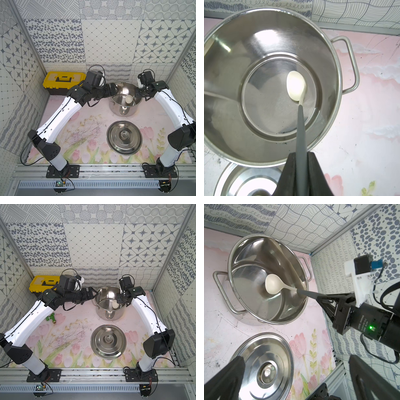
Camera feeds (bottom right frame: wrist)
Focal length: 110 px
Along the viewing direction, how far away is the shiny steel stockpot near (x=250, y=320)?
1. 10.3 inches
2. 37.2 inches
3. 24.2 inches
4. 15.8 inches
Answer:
4
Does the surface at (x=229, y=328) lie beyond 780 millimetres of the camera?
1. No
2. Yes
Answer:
1
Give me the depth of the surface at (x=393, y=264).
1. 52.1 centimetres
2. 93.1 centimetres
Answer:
1
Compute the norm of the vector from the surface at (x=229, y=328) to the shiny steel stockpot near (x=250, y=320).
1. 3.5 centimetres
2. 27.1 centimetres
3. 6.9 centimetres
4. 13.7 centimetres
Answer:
3
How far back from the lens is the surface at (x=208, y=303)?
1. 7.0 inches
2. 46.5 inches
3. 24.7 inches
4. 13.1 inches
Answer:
4
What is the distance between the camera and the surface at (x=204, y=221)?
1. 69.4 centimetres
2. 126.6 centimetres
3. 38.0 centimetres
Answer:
3
